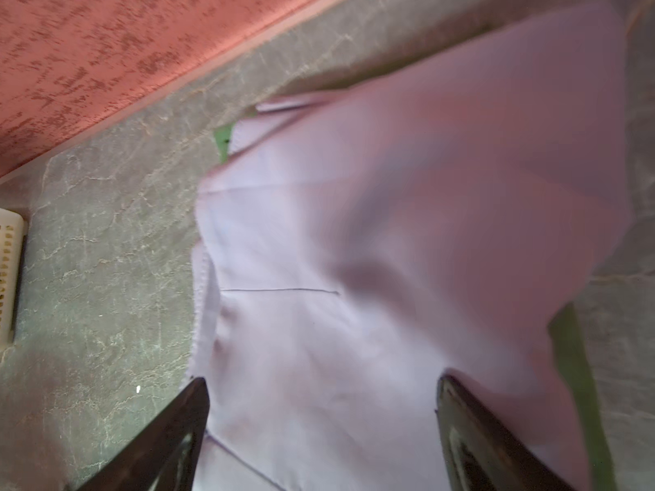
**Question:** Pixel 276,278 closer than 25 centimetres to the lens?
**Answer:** yes

